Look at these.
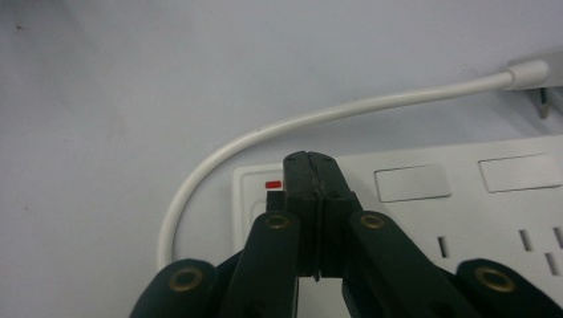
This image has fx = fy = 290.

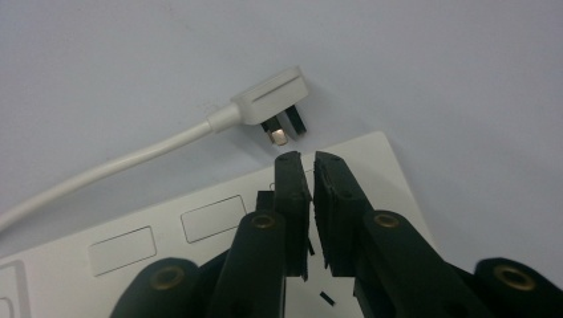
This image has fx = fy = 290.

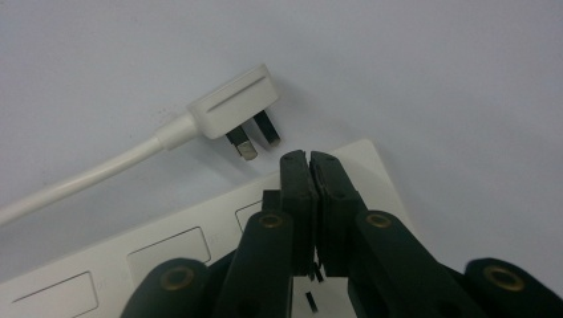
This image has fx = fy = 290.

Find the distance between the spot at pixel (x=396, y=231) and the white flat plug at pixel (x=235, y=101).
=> Around 7.6 cm.
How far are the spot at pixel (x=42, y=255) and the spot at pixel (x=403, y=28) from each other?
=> My estimate is 21.4 cm.
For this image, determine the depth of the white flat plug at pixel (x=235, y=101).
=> Roughly 11.3 cm.
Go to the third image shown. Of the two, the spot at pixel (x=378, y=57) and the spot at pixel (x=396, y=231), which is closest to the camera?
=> The spot at pixel (x=396, y=231).
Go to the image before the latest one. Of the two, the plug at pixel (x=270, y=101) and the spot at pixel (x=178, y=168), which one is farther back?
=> The spot at pixel (x=178, y=168), I'd say.
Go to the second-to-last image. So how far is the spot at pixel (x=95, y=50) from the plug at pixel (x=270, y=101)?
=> I'd say 13.1 cm.
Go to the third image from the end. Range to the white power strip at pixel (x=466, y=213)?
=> I'd estimate 11.5 cm.
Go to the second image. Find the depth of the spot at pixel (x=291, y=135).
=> 17.0 cm, roughly.
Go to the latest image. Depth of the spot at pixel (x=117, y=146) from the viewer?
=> Somewhere near 14.4 cm.
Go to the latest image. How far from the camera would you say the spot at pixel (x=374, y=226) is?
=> It's roughly 6.7 cm from the lens.
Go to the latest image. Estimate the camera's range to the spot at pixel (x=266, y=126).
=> The depth is 13.6 cm.
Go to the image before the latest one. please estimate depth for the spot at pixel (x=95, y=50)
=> Looks like 18.5 cm.
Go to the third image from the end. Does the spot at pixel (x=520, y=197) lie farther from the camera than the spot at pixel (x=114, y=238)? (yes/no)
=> no
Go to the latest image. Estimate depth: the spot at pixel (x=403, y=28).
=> Its depth is about 15.9 cm.
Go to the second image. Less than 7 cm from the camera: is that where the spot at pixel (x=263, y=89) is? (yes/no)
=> no
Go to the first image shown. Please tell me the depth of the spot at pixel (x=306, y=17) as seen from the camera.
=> I'd estimate 18.3 cm.
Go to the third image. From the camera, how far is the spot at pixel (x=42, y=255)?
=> About 13.2 cm from the camera.
